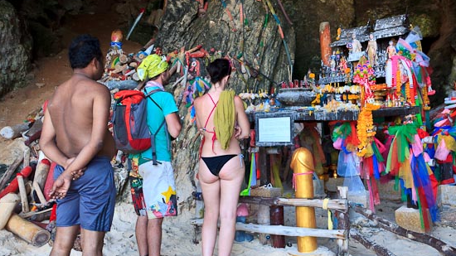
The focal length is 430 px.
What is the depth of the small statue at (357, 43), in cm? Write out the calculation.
Opposite edges: (354, 32), (354, 53)
Physical span ≈ 39.1 cm
Span in pixels = 53 - 32 = 21 px
Distance = focal length × physical span / span in pixels = 430 × 39.1 / 21 = 800.6 cm
